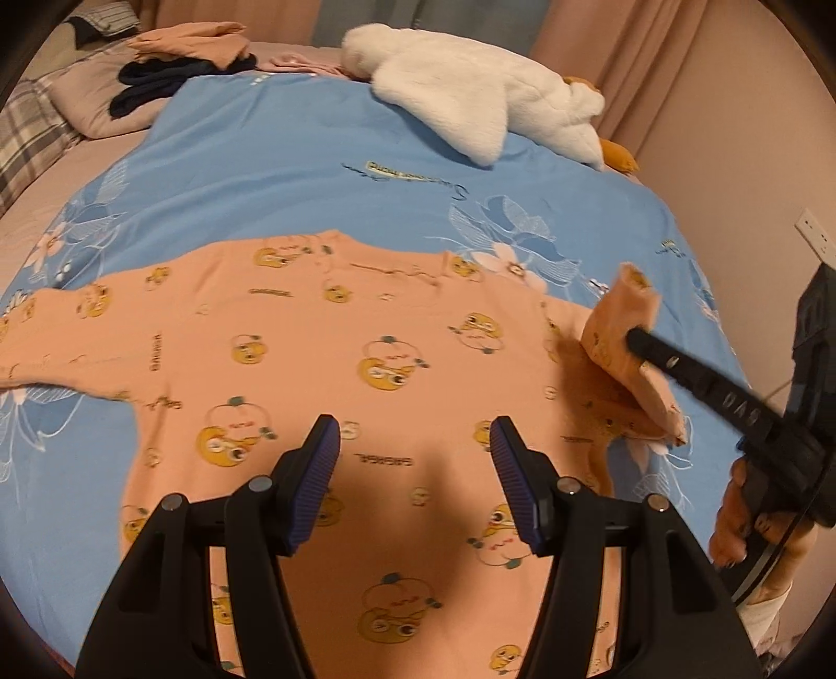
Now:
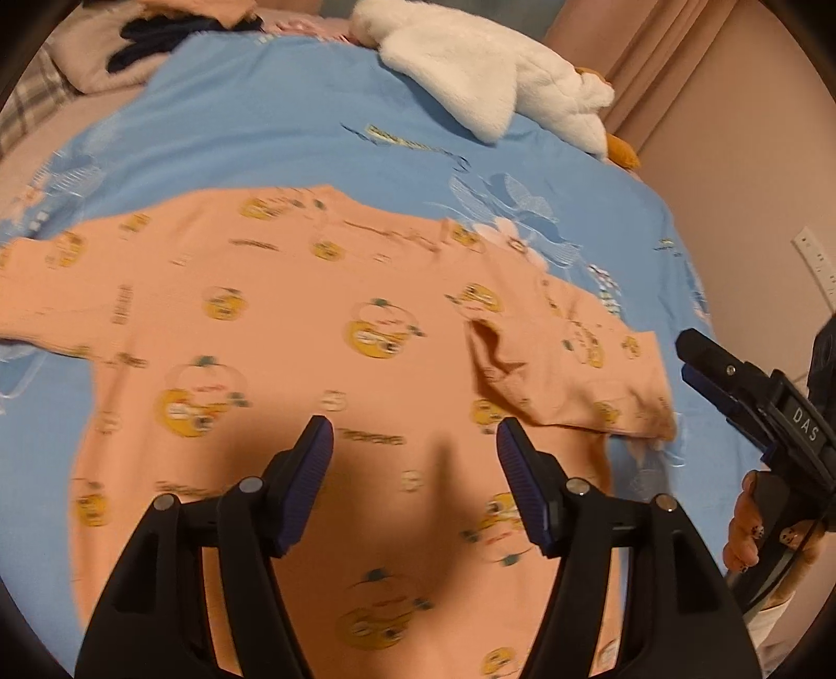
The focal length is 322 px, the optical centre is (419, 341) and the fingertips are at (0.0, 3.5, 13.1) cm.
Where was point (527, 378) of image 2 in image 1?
[527, 398]
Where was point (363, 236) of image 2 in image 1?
[369, 277]
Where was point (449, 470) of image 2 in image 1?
[454, 485]
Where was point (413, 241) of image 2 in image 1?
[415, 277]
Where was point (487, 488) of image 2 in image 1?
[490, 499]
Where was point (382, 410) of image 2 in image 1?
[392, 436]
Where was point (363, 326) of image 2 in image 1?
[373, 362]
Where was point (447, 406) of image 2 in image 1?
[452, 428]
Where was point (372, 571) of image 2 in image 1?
[387, 575]
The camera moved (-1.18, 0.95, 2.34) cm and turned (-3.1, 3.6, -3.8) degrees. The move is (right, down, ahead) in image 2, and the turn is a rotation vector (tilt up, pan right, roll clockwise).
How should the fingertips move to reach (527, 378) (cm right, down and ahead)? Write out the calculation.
In image 1: (527, 398)
Lens distortion: small
Corrected for the turn = (527, 398) rotated by (3.1, -3.6, 3.8) degrees = (501, 385)
Shift in x = 501 - 527 = -26 px
Pixels from centre = 501 - 419 = 82 px
Depth = (focal length * move right - pixels from centre * move ahead) / shift = (322 * (-1.18) - 82 * 2.34) / (-26) = (-379.96 - 191.88) / (-26) = -571.84 / (-26) = 22.0 cm
Right of the camera ≈ 7.7 cm
Down from the camera ≈ 2.6 cm
Offset = (right, down, depth) - fingertips = (7.7, 2.6, 22.0) - (0.0, 3.5, 13.1) = (7.7, -0.9, 8.9) cm
Between the fingers? no
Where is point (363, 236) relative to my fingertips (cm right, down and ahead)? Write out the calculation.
In image 1: (369, 277)
Lens distortion: too large to triangulate
Depth ≈ 23.8 cm
Right of the camera ≈ -4.3 cm
Down from the camera ≈ -8.1 cm
Offset = (right, down, depth) - fingertips = (-4.3, -8.1, 23.8) - (0.0, 3.5, 13.1) = (-4.3, -11.6, 10.7) cm
Between the fingers? no
